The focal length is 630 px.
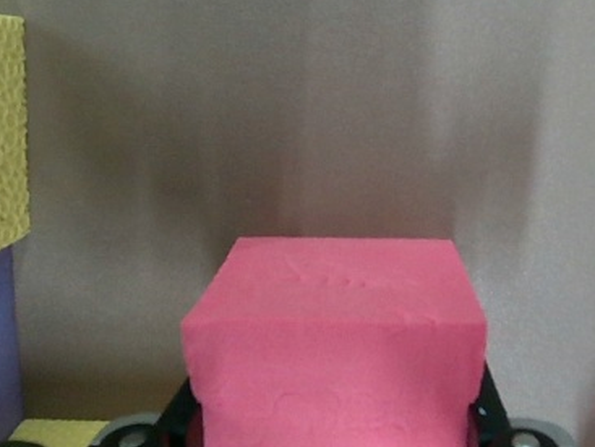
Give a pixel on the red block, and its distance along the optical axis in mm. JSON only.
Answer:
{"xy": [334, 381], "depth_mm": 129}

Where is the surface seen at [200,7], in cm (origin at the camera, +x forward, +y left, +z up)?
(16.6, 2.6, 5.7)

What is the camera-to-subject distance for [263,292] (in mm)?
139

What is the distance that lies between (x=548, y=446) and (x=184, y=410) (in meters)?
0.07

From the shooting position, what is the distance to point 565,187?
170mm

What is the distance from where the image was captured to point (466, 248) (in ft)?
0.58

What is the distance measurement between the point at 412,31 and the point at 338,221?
5.7 cm

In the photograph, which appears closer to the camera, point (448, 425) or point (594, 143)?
point (448, 425)

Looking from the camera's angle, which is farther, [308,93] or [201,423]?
[308,93]

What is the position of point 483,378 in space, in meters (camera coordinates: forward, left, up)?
(0.141, -0.042, -0.035)

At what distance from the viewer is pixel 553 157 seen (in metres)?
0.17

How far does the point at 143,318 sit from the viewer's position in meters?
0.19

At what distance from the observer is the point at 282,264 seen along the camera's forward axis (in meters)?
0.15

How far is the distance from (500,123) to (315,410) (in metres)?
0.09

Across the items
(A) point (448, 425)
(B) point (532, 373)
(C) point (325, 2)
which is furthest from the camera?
(B) point (532, 373)

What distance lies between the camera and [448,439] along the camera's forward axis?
5.14 inches

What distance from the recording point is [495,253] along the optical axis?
178 millimetres

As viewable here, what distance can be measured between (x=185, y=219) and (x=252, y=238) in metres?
0.02
